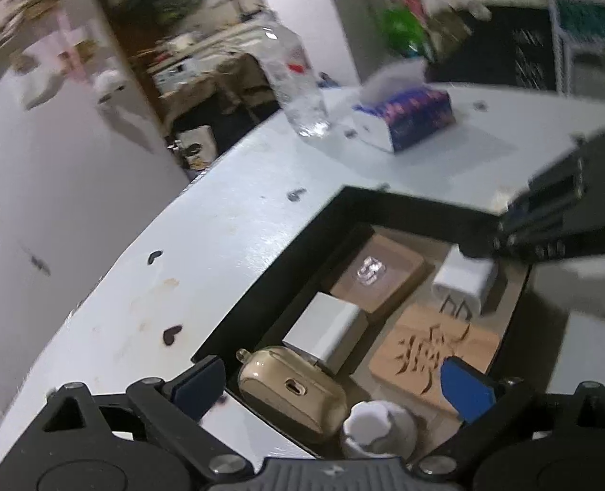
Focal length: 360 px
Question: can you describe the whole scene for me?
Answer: a gripper is reaching over an open dark box of small items, including a white plug, a shiny gold case and a few blocks, on a white table with dark heart marks. another black gripper reaches in from the right. a clear plastic bottle and a tissue box sit farther back, with a cluttered room behind them.

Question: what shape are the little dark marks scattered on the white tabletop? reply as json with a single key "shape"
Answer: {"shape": "heart"}

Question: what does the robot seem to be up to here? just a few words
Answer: sorting small items in a box

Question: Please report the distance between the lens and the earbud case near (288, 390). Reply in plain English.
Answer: The camera is 20.2 centimetres from the earbud case near (288, 390).

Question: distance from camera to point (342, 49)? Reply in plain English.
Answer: 163.5 centimetres.

